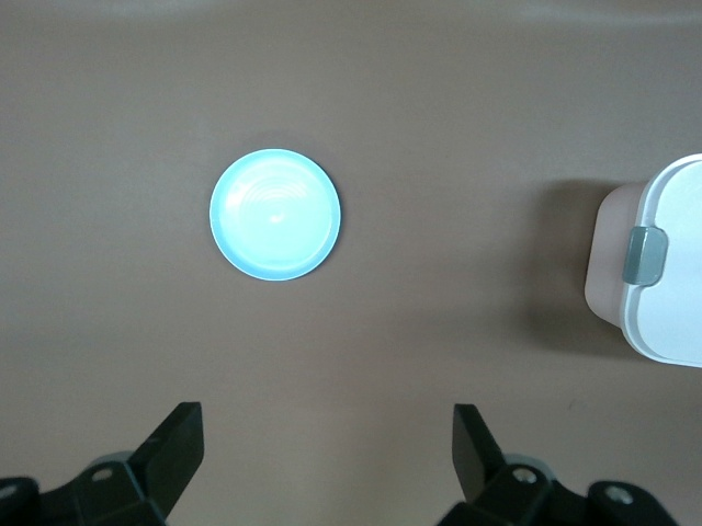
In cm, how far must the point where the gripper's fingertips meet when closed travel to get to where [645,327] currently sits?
46.1

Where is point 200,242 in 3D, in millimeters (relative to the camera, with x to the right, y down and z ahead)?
(-227, -37, 623)

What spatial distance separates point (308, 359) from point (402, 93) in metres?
0.411

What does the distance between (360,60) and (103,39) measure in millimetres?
361

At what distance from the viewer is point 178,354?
64.2cm

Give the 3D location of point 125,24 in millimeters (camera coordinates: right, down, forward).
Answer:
(-320, -340, 589)

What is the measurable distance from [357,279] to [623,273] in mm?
337

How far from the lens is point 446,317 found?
0.635m

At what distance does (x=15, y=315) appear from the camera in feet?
2.086

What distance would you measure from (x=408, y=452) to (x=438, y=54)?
23.29 inches

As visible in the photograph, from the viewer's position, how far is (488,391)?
25.52 inches

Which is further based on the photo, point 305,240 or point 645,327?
point 305,240

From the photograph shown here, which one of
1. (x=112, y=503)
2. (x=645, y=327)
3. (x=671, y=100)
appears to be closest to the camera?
(x=112, y=503)

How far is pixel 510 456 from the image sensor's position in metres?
0.660

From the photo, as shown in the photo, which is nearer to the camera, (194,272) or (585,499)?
(585,499)

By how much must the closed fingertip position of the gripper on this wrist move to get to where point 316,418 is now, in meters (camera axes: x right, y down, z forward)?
(-0.048, 0.169, 0.489)

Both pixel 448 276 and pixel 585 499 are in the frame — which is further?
pixel 448 276

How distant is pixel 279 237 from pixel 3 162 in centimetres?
41.3

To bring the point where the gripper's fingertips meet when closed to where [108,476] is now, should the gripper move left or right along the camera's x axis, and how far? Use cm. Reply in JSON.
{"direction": "left", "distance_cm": 5.0}

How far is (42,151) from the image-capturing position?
1.997ft

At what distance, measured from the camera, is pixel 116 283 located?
63.0 centimetres

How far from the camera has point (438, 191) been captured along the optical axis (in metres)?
0.614

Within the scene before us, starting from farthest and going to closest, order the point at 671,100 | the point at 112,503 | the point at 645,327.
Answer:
the point at 671,100 → the point at 645,327 → the point at 112,503

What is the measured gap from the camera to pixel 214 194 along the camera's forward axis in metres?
0.596

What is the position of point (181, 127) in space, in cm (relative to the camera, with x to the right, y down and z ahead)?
(-24.7, -20.0, 60.4)

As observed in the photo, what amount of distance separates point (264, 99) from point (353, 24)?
16.1cm

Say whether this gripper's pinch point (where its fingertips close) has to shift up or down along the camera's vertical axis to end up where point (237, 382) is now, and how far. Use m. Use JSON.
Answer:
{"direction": "down", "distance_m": 0.114}
